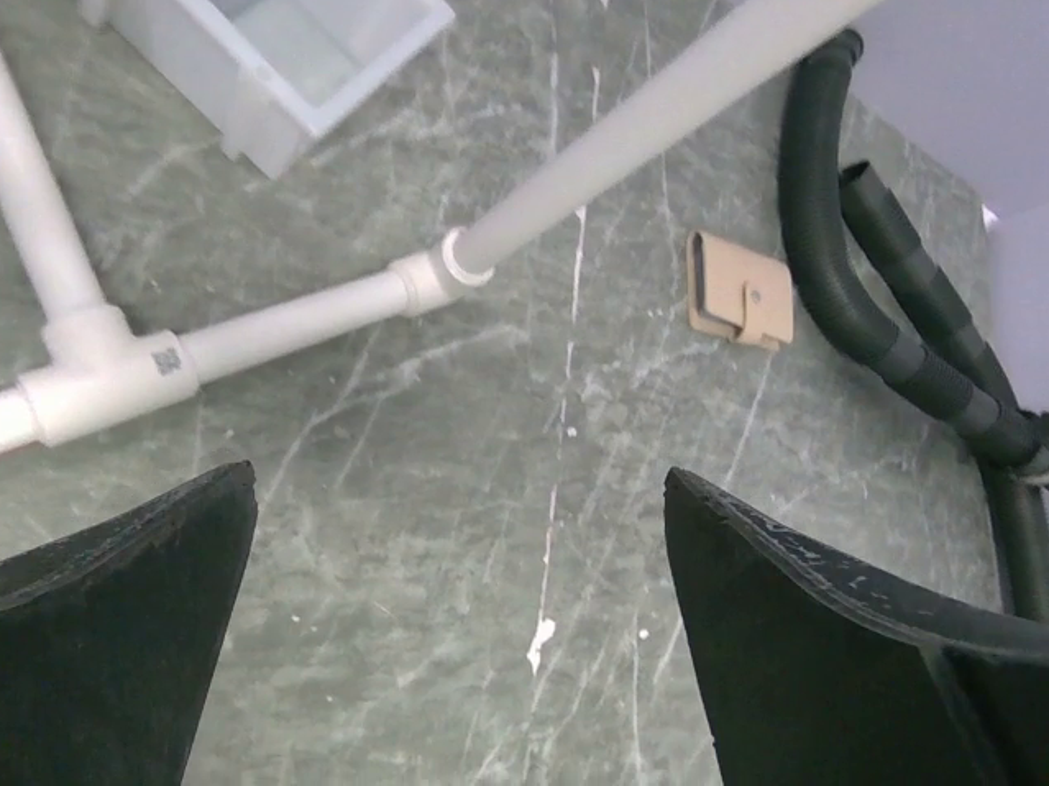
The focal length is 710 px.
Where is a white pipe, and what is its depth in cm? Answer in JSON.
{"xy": [770, 31], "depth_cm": 21.3}
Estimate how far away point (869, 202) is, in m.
0.660
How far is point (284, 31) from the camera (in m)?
0.406
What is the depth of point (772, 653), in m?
0.093
